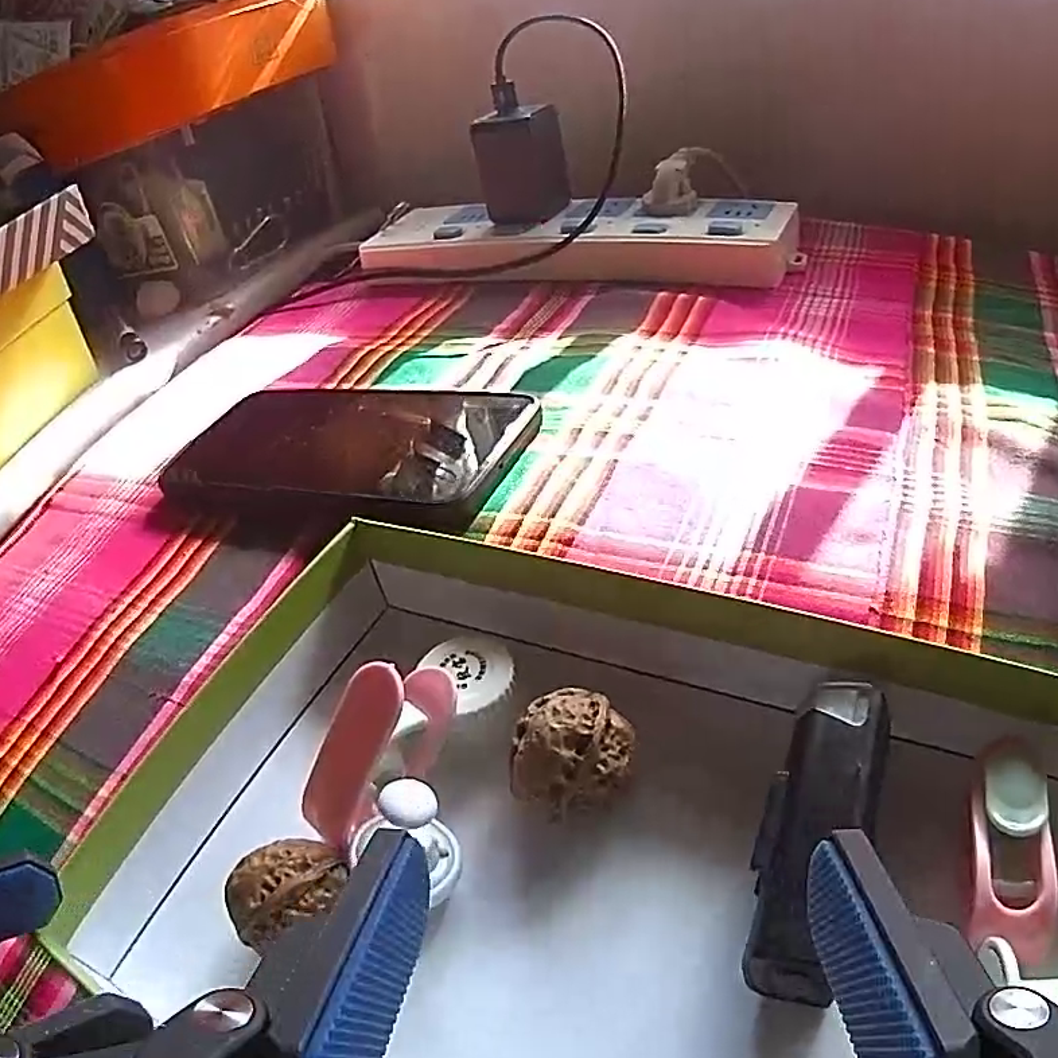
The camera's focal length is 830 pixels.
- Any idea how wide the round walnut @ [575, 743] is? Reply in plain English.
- Probably around 27 mm.
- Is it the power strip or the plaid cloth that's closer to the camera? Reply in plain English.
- The plaid cloth, it seems.
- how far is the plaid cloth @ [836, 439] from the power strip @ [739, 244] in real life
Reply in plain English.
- Close to 153 mm.
